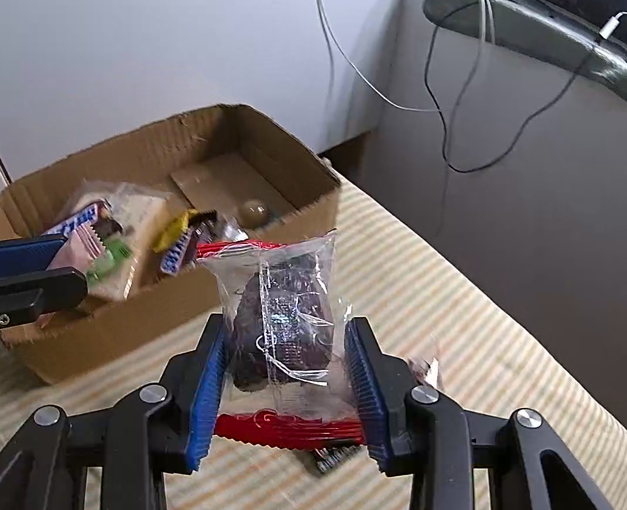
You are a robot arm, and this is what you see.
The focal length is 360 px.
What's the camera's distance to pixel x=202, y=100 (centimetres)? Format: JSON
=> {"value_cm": 39.1}
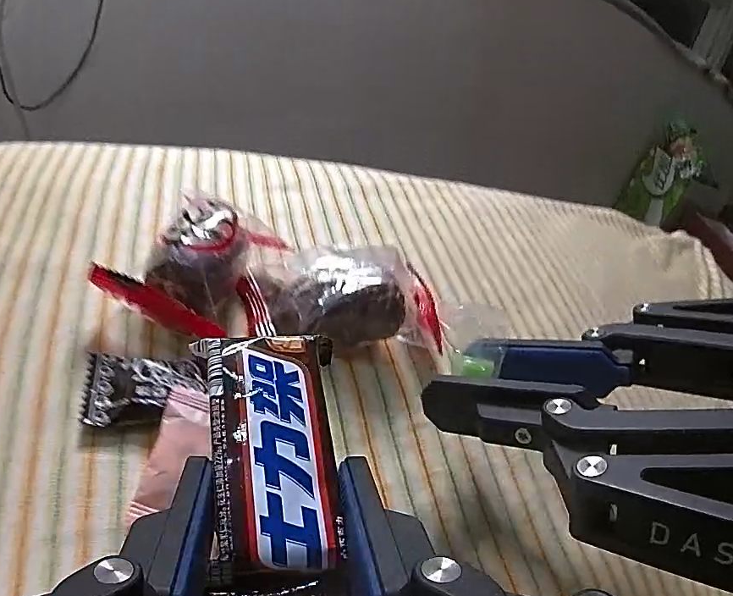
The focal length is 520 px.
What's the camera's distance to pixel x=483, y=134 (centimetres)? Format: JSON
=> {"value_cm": 75.0}
